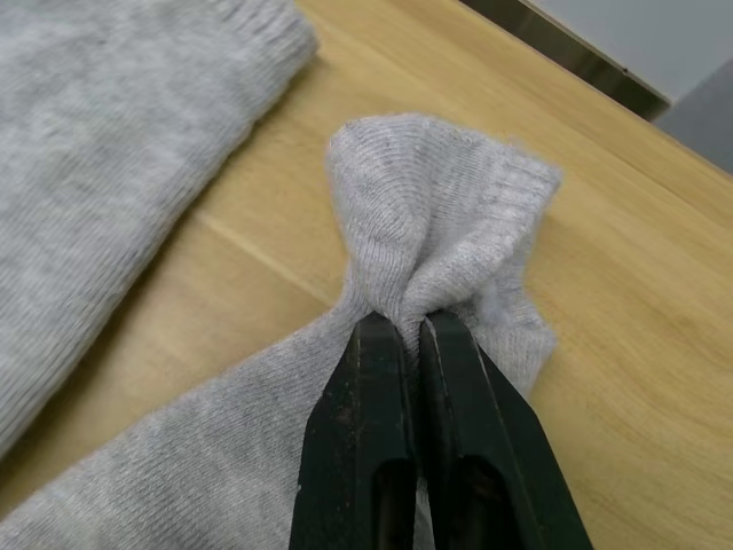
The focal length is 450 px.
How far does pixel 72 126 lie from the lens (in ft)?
0.34

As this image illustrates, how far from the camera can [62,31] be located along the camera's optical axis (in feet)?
0.37

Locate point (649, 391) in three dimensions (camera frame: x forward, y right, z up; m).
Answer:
(0.125, 0.080, -0.034)

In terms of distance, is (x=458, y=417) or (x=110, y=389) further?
(x=110, y=389)

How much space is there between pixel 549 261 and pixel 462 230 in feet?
0.15

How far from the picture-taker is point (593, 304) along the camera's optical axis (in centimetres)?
13.3

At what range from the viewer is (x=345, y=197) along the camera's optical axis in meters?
0.10

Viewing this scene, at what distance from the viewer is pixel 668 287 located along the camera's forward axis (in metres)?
0.14

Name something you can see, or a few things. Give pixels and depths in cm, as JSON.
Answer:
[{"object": "outermost grey sock", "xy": [434, 242], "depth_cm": 10.2}]

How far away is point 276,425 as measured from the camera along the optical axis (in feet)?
0.29

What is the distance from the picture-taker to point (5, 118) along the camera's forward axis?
10.1cm

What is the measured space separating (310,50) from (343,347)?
0.310 ft

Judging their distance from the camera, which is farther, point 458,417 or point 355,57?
point 355,57

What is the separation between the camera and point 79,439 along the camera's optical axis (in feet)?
0.31

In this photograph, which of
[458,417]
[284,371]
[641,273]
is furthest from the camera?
[641,273]

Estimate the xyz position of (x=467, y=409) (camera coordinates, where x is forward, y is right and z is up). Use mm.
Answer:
(65, 15, -20)

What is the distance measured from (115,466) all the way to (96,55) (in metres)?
0.10

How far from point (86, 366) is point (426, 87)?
0.432ft
